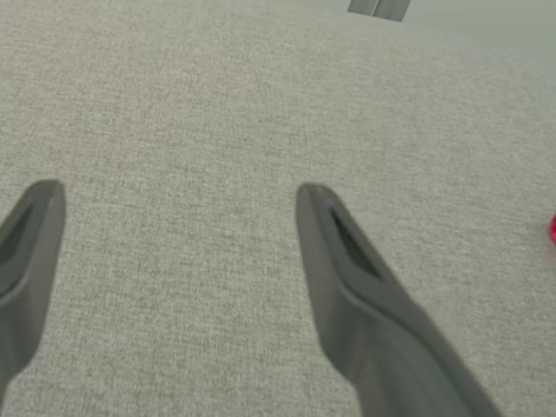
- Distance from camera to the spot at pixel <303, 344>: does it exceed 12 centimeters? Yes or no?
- yes
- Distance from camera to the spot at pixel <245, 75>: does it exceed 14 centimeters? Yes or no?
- yes
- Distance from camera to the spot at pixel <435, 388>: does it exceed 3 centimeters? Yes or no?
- yes
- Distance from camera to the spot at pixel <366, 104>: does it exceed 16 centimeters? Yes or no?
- yes
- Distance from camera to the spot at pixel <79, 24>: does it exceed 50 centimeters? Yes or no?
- no
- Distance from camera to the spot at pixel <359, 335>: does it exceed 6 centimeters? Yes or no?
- yes
